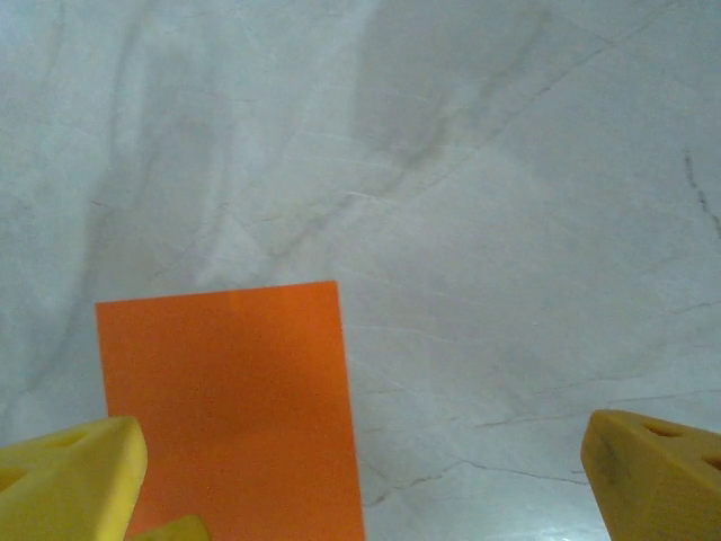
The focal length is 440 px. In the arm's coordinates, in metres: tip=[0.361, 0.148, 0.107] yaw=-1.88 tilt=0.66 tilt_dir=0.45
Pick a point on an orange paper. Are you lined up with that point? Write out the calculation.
Orange paper: at (231, 378)
Where the gripper would land if it went straight down: (472, 359)
Error right in the image ≈ -0.132 m
Error up in the image ≈ -0.022 m
Image right, in the arm's axes = (cos(yaw), sin(yaw)) = (cos(-1.88), sin(-1.88)) = (-0.304, -0.953)
Image up, in the arm's axes = (-sin(yaw), cos(yaw)) = (0.953, -0.304)
Move = error right * image right + error up * image up = -0.132 * (-0.304, -0.953) + (-0.022) * (0.953, -0.304) = (0.019, 0.132) m
New position = tip + move = (0.361, 0.148) + (0.019, 0.132) = (0.380, 0.280) m
Length of the move = sqrt(0.019^2 + 0.132^2) = 0.133 m
Lined up (within 0.02 m)? 0.133 >= 0.02, so no
